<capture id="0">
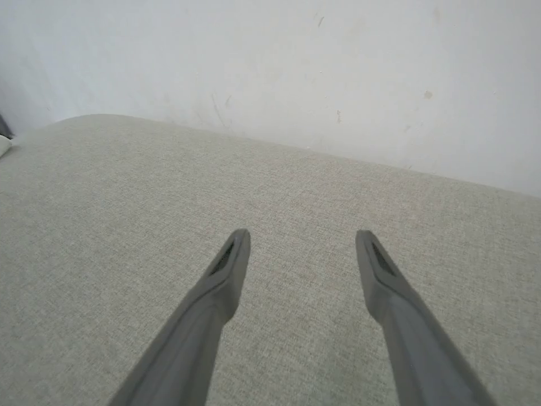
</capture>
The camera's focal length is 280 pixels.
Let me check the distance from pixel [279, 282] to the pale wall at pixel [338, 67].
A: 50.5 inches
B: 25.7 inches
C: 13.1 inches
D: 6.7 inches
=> C: 13.1 inches
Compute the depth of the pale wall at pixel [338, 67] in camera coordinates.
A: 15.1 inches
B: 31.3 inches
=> A: 15.1 inches
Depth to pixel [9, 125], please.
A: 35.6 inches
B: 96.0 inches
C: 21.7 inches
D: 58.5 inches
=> D: 58.5 inches
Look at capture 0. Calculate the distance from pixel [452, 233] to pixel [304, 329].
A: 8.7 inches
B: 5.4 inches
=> B: 5.4 inches
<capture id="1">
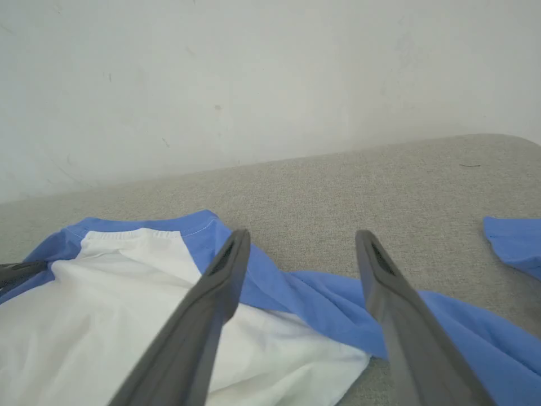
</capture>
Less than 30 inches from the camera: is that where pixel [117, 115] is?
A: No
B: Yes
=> B: Yes
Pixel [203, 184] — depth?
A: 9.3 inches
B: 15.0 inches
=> B: 15.0 inches
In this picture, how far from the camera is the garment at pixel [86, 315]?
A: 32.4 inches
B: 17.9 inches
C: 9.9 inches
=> C: 9.9 inches
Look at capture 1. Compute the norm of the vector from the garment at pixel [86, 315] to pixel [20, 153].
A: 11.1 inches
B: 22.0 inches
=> B: 22.0 inches
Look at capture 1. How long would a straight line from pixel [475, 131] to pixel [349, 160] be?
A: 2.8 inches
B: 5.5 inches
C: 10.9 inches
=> C: 10.9 inches
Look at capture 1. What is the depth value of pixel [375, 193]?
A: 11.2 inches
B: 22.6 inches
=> A: 11.2 inches
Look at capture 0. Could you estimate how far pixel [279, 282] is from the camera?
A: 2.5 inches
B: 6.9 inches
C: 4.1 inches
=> B: 6.9 inches
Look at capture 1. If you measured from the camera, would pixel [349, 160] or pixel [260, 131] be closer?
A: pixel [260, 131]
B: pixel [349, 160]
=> B: pixel [349, 160]
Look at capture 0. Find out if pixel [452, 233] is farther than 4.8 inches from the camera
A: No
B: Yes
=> B: Yes
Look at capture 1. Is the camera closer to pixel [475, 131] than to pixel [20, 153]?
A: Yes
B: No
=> A: Yes
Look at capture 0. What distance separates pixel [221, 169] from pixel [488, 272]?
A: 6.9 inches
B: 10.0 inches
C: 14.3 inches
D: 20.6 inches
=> B: 10.0 inches
